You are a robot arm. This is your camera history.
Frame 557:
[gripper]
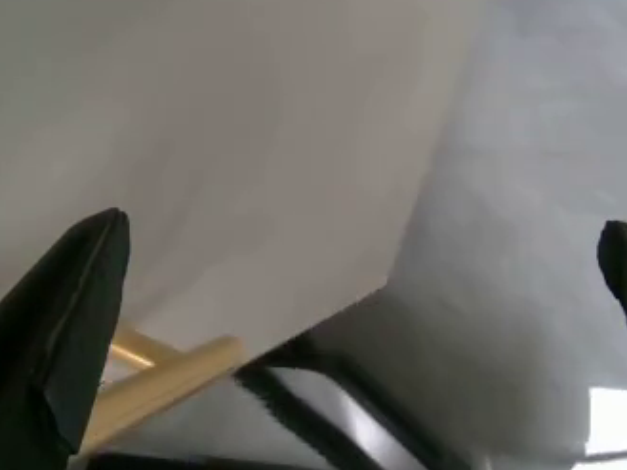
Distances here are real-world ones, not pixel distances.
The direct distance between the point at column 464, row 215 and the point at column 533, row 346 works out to 16.6 centimetres.
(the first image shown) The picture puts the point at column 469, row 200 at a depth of 70.8 centimetres.
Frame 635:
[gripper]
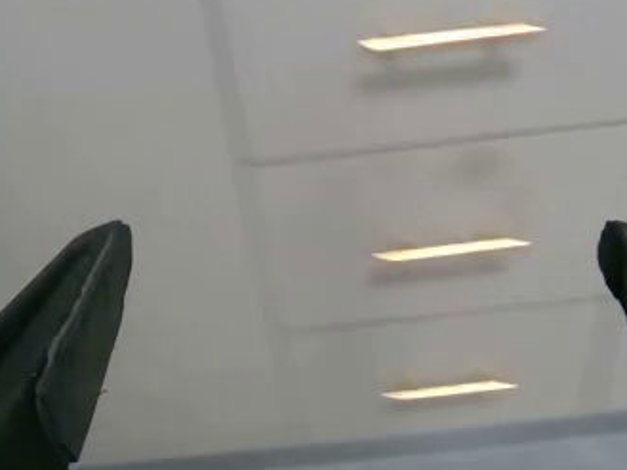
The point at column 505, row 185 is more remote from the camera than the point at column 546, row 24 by 8.3 centimetres.
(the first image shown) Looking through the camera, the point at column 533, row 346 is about 68.9 centimetres away.
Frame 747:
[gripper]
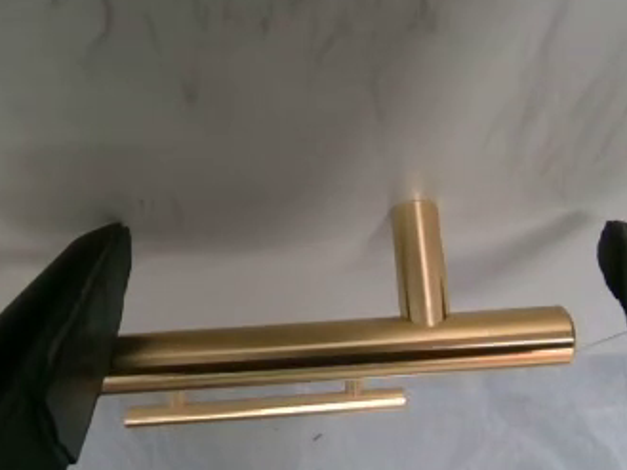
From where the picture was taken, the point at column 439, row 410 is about 50.1 centimetres away.
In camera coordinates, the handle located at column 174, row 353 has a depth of 13.0 centimetres.
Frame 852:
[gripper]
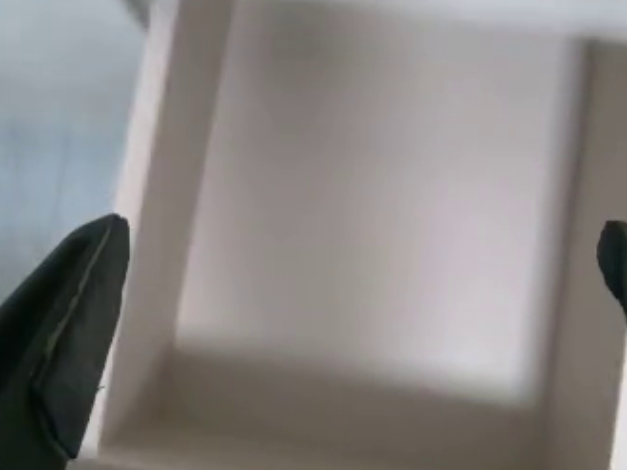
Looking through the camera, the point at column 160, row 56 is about 41.0 centimetres away.
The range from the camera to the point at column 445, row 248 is 53.2 centimetres.
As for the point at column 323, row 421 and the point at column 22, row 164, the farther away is the point at column 22, row 164.
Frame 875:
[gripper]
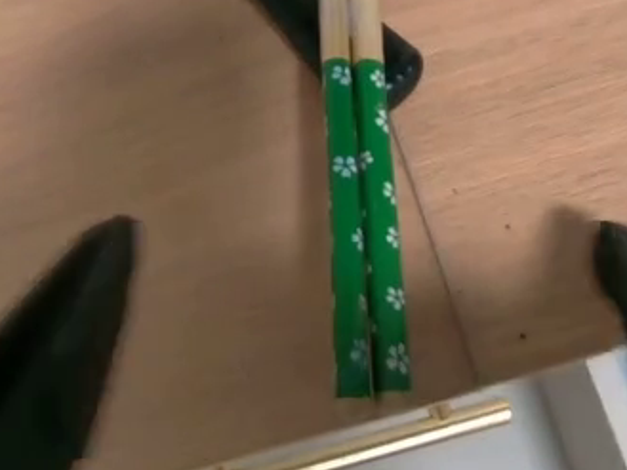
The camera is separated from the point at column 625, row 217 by 15.4 centimetres.
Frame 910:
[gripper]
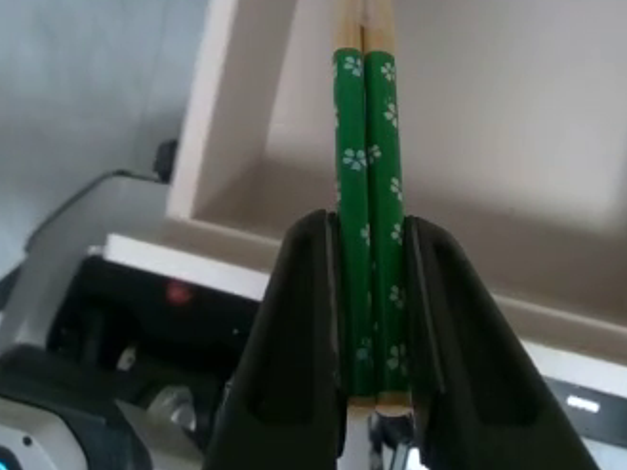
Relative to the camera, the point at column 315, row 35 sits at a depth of 53.6 centimetres.
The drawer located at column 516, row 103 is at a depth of 52.1 centimetres.
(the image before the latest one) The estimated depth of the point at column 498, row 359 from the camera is 14.6 centimetres.
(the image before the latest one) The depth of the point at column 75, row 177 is 17.5 centimetres.
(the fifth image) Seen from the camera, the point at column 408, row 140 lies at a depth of 16.6 centimetres.
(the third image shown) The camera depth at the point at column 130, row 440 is 49.7 centimetres.
